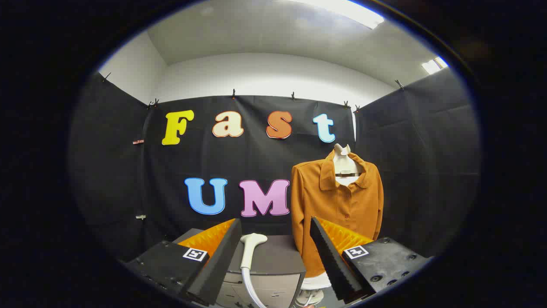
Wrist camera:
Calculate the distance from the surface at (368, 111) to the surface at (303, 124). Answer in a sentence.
Measured point to point, the surface at (368, 111) and the surface at (303, 124) are 0.648m apart.
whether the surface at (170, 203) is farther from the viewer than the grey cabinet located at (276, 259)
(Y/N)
Y
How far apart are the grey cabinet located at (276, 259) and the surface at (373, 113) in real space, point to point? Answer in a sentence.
The distance from the grey cabinet located at (276, 259) to the surface at (373, 113) is 1.335m.
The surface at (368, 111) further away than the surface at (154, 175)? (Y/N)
Y
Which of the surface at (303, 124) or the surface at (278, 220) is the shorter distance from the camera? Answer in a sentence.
The nearer to the camera, of the surface at (303, 124) and the surface at (278, 220), is the surface at (278, 220).
